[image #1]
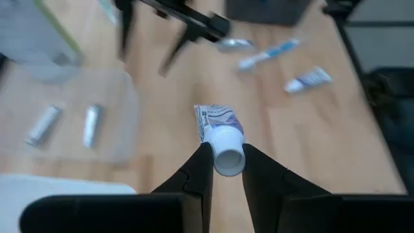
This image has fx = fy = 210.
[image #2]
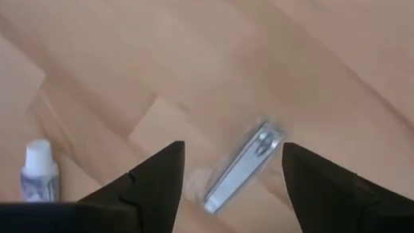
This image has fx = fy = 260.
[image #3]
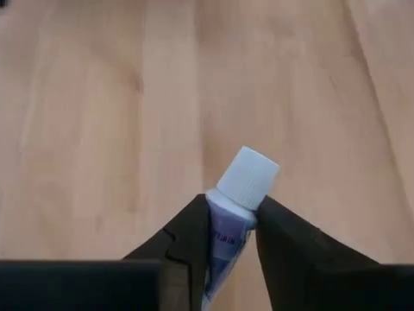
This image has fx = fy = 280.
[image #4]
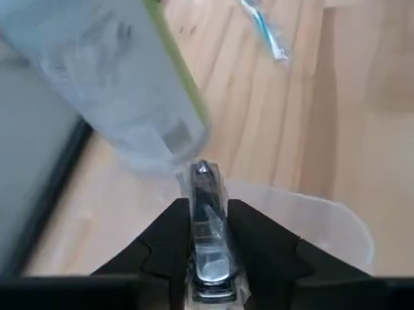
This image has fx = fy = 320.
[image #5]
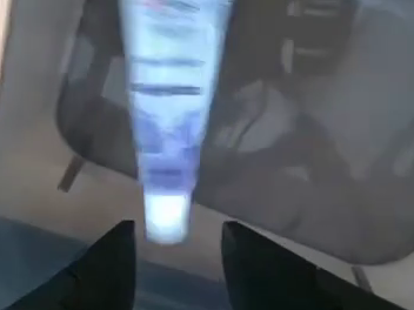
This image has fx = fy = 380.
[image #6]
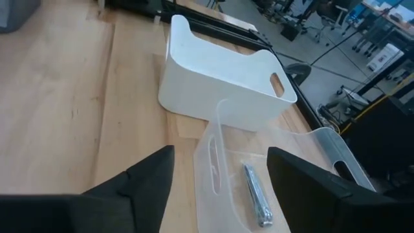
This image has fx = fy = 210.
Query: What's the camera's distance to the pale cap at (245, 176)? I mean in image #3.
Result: About 9.6 cm.
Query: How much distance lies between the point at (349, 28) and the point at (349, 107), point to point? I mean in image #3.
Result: Looks like 7.8 cm.
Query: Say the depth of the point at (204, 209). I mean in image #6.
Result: Roughly 22.3 cm.
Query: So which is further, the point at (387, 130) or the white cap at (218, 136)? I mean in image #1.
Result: The point at (387, 130), it's more distant.
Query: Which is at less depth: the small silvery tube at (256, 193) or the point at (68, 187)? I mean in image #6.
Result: the point at (68, 187)
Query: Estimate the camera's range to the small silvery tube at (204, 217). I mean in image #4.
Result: That's 9.3 cm.
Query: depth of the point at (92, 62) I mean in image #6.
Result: Roughly 29.6 cm from the viewpoint.
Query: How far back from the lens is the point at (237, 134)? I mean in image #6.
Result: It's about 32.6 cm away.
